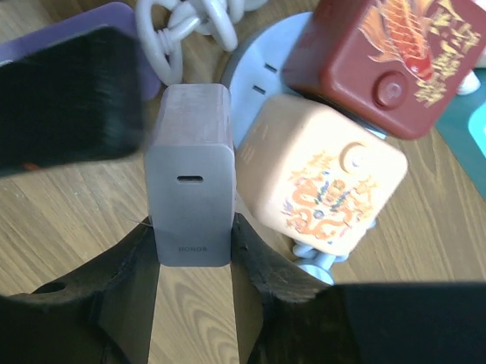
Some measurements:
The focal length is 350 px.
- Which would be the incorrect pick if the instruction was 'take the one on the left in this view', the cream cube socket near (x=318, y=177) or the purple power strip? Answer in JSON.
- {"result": "the cream cube socket"}
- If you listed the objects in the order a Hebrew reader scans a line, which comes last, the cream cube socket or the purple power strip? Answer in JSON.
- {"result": "the purple power strip"}
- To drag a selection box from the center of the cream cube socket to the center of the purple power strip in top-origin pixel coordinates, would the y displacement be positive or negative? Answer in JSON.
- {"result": "negative"}
